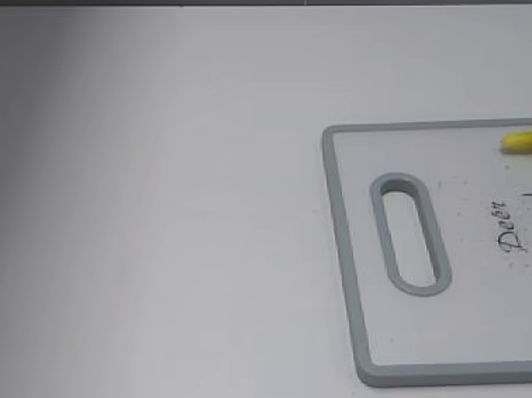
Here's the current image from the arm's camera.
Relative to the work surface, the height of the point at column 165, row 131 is 0 millimetres.
